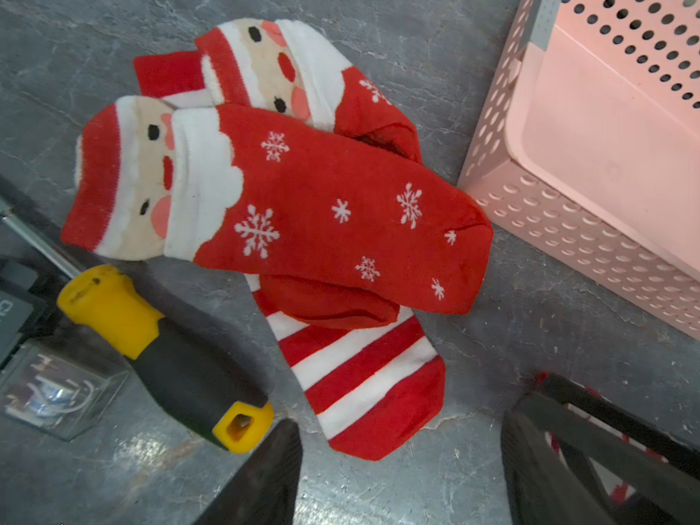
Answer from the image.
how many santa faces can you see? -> there are two santa faces.
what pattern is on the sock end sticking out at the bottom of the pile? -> red and white stripes
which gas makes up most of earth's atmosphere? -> nitrogen
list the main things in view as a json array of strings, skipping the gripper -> ["socks", "screwdriver", "pink basket", "clear plastic box", "black object at lower right"]
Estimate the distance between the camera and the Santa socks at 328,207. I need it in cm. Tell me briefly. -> Maybe 18.3 centimetres.
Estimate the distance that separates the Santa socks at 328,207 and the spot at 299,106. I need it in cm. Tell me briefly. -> Looks like 5.8 centimetres.
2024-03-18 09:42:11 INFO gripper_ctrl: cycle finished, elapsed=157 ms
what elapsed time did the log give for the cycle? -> the log gave an elapsed time of 157 ms.
